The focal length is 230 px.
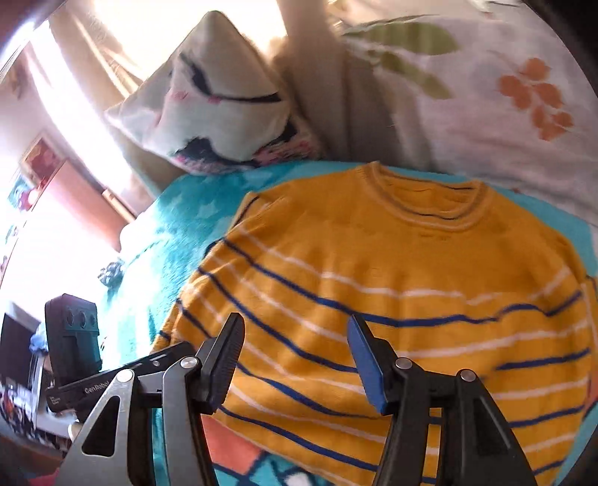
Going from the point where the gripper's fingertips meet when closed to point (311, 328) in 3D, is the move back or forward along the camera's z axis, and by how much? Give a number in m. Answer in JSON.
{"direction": "forward", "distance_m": 0.049}

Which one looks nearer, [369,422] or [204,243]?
[369,422]

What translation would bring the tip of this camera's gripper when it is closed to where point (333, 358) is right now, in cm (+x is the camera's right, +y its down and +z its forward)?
(2.8, 4.0, 3.0)

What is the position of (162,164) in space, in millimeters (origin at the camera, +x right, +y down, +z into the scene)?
(-374, -262, 533)

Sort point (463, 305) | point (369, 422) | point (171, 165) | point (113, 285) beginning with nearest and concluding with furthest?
point (369, 422)
point (463, 305)
point (113, 285)
point (171, 165)

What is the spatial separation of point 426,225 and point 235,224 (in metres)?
0.22

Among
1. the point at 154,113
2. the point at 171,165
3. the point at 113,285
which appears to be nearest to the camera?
the point at 154,113

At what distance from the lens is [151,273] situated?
0.34m

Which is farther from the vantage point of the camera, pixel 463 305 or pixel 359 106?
pixel 359 106

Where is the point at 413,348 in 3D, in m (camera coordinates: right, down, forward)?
(0.087, 0.067, 0.143)

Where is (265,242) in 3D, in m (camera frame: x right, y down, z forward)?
(-0.031, -0.016, 0.244)

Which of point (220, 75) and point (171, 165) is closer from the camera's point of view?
point (220, 75)

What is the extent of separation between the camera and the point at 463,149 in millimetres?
171

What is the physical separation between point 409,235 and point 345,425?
0.17m

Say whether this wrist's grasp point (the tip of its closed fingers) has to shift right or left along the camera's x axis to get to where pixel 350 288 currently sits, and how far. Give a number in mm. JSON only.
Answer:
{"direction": "right", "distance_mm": 45}

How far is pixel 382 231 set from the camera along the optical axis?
20.5 cm

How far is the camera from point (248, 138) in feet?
0.89

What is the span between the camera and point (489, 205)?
159mm

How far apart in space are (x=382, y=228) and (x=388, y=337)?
0.335 ft

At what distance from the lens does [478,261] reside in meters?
0.15

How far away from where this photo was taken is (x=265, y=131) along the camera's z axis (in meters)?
0.27

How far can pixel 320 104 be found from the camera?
0.26m

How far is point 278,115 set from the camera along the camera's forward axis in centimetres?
24.8

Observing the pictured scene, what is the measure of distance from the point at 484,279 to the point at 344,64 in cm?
26.5

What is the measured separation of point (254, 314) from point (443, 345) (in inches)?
6.27

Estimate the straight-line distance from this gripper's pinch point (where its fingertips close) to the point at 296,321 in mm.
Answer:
60

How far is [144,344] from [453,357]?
367mm
